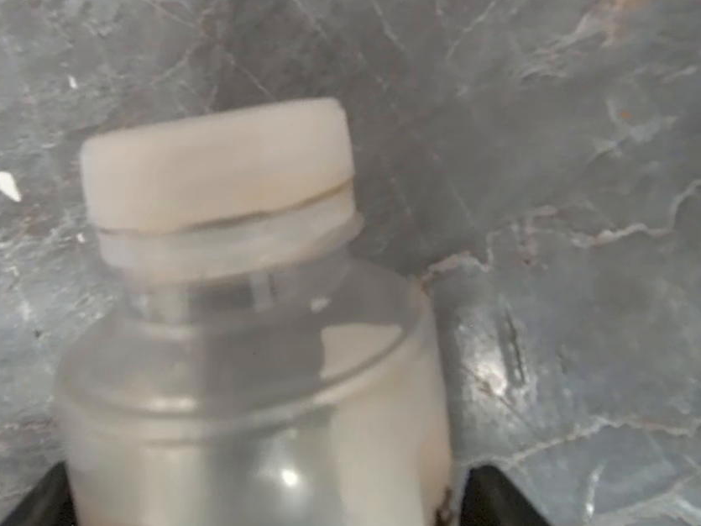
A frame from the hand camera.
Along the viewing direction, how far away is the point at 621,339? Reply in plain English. The image puts the point at 621,339 at a depth of 12.6 cm.
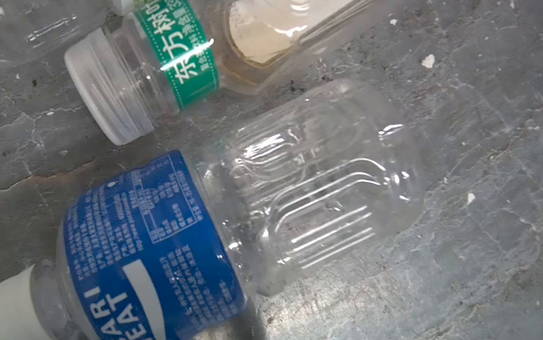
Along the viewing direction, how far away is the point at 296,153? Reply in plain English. The image puts the point at 296,153 at a depth of 11.7 cm.
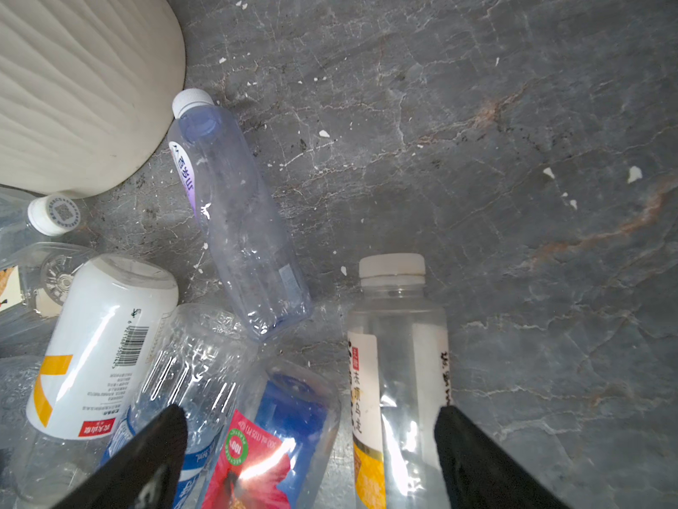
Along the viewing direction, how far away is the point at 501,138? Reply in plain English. The image puts the point at 501,138 at a depth of 21.4 cm.
